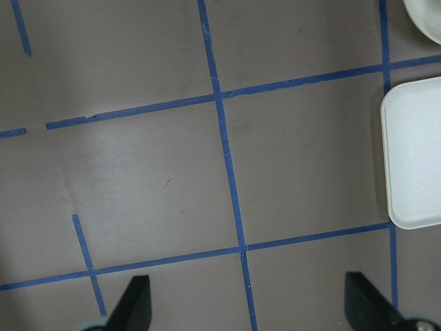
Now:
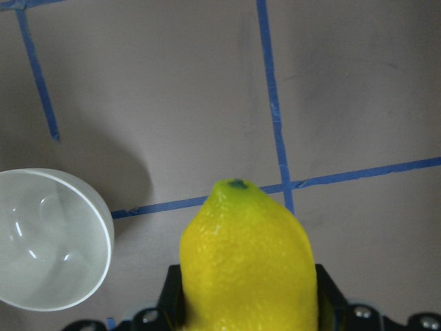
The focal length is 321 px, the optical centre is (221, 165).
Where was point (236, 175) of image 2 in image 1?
[177, 86]
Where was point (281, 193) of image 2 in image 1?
[214, 102]
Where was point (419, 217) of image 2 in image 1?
[329, 123]
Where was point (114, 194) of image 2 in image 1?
[77, 103]
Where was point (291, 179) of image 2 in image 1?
[221, 90]
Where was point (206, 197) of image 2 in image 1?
[152, 105]
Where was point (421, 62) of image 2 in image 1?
out of view
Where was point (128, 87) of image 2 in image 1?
[86, 10]
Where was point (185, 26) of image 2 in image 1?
out of view
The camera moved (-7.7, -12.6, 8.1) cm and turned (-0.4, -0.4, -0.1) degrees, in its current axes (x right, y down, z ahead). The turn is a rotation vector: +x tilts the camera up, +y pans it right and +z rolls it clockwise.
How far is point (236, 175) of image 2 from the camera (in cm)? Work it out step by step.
In image 1: (177, 86)
Lens distortion: small
Corrected for the turn = (177, 86) rotated by (0.4, 0.4, 0.1) degrees = (179, 84)
Disparity in y = 84 - 175 = -91 px
Pixels from centre = 84 - 165 = -81 px
Depth = (focal length × move down - pixels from centre × move ahead) / disparity = (321 × (-12.6) - (-81) × 8.1) / (-91) = (-4044.6 - (-656.1)) / (-91) = -3388.5 / (-91) = 37.2 cm
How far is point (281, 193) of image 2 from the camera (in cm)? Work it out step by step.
In image 1: (214, 102)
Lens distortion: small
Corrected for the turn = (214, 102) rotated by (0.4, 0.4, 0.1) degrees = (216, 100)
Disparity in y = 100 - 193 = -93 px
Pixels from centre = 100 - 165 = -65 px
Depth = (focal length × move down - pixels from centre × move ahead) / disparity = (321 × (-12.6) - (-65) × 8.1) / (-93) = (-4044.6 - (-526.5)) / (-93) = -3518.1 / (-93) = 37.8 cm
